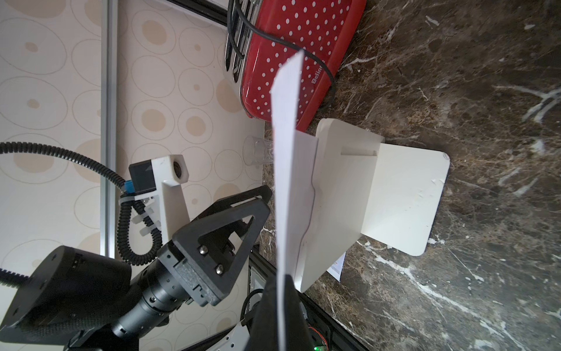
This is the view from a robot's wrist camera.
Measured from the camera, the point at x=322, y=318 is 442 millimetres away.
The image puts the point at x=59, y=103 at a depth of 453 millimetres.
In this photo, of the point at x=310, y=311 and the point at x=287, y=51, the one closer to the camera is the point at x=287, y=51.
